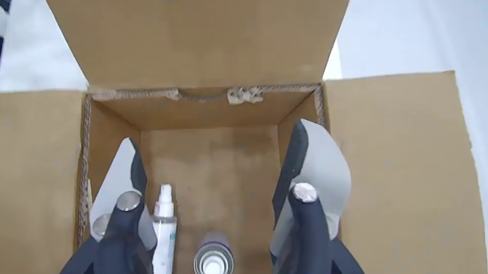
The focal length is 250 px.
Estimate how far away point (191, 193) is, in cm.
35.7
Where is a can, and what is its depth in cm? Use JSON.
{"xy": [213, 258], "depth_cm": 24.2}
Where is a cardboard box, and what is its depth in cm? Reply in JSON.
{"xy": [166, 19], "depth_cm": 17.9}
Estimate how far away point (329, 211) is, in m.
0.082
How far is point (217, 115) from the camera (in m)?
0.307
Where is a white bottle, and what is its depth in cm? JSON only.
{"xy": [164, 221], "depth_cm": 32.5}
